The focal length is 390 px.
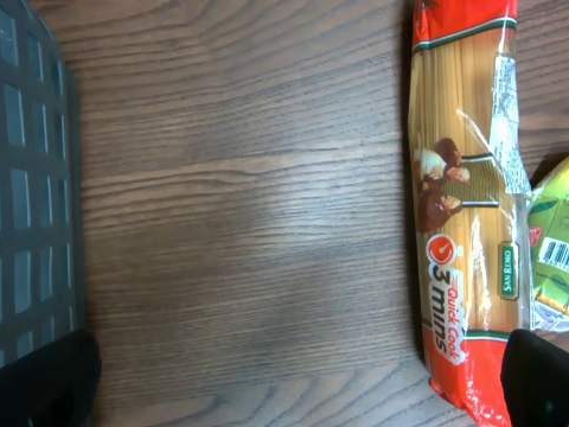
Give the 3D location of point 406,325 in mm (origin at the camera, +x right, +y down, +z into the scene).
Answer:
(87, 80, 271)

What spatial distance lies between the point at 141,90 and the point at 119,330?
165 mm

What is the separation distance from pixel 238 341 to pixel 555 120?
10.91 inches

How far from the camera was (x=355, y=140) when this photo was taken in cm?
26.9

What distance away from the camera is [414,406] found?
0.272m

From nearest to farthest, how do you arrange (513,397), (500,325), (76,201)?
(513,397) < (500,325) < (76,201)

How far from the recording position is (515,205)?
0.211m

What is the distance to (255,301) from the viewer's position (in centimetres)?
26.8

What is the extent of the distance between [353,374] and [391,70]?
0.709 feet

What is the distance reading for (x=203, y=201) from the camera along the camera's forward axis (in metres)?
0.266

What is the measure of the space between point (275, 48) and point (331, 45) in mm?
39

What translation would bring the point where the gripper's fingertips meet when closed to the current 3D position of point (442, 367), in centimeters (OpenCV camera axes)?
(9.5, 6.0, 13.6)

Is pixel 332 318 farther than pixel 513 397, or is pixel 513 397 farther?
pixel 332 318

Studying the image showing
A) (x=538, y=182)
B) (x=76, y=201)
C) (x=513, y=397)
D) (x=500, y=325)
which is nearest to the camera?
(x=513, y=397)

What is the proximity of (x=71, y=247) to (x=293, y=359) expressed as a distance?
162mm

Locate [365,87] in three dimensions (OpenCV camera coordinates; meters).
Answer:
(0.057, -0.088, 0.268)

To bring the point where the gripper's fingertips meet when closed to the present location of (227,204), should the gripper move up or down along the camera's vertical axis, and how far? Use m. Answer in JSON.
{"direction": "up", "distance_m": 0.040}

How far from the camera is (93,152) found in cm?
26.4

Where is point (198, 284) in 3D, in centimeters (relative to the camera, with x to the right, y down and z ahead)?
(-5.9, 4.9, 26.7)

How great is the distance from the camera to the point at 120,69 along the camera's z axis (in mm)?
264

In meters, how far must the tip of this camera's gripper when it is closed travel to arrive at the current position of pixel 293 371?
0.191

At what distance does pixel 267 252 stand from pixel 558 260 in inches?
7.11

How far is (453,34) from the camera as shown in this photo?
0.732 ft

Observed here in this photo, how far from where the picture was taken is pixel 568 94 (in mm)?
273

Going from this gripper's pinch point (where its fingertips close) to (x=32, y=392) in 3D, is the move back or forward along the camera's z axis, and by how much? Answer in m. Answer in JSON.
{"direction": "back", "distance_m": 0.027}

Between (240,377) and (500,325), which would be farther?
(240,377)
